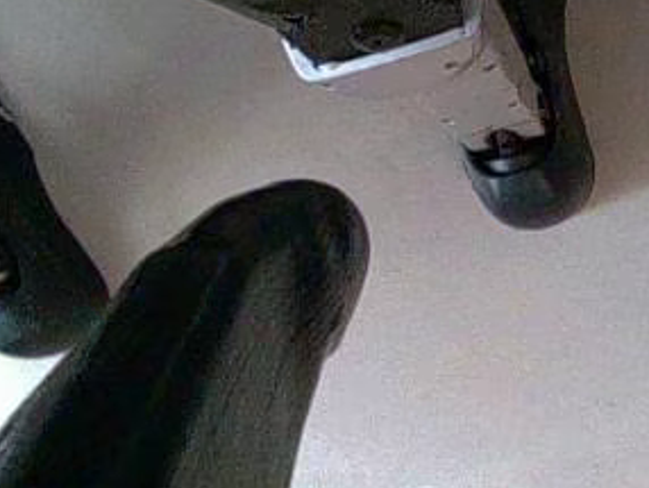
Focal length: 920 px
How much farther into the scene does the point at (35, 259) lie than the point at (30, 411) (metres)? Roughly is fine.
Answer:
0.52
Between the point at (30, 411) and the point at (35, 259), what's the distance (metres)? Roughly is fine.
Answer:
0.54
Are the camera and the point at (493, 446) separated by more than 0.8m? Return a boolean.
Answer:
false
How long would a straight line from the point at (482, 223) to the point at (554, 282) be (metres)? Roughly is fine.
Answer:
0.06
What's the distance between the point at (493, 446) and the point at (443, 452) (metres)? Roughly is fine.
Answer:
0.03
